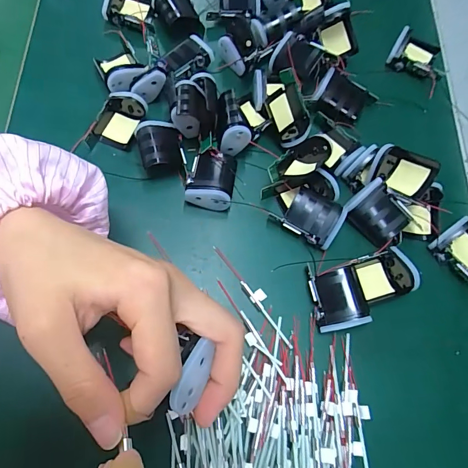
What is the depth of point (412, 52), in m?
0.34
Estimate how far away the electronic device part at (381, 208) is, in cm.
28.8
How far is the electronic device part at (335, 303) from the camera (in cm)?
26.9
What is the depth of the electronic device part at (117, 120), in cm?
31.0
